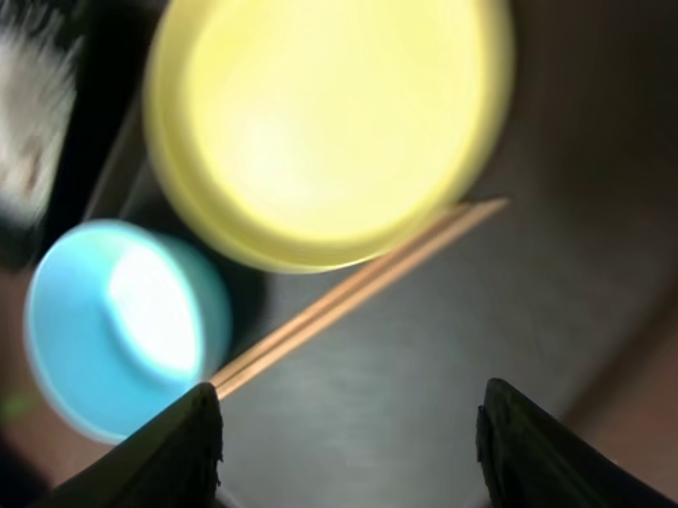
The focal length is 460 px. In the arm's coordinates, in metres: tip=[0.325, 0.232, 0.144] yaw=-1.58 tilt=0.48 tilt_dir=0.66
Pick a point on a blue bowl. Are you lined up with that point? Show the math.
Blue bowl: at (128, 312)
Going straight down, the gripper lands at: (433, 305)
Gap right in the picture ~ -0.197 m
Gap up in the picture ~ -0.015 m
Picture right, in the arm's axes = (cos(yaw), sin(yaw)) = (cos(-1.58), sin(-1.58)) = (-0.009, -1.000)
Picture up, in the arm's axes = (-sin(yaw), cos(yaw)) = (1.000, -0.009)
Move = gap right * picture right + gap up * picture up = -0.197 * (-0.009, -1.000) + (-0.015) * (1.000, -0.009) = (-0.013, 0.197) m
Target = tip + move = (0.325, 0.232) + (-0.013, 0.197) = (0.312, 0.429) m
Distance to move = sqrt((-0.013)**2 + 0.197**2) = 0.197 m
Lined up (within 0.02 m)? 0.197 >= 0.02, so no
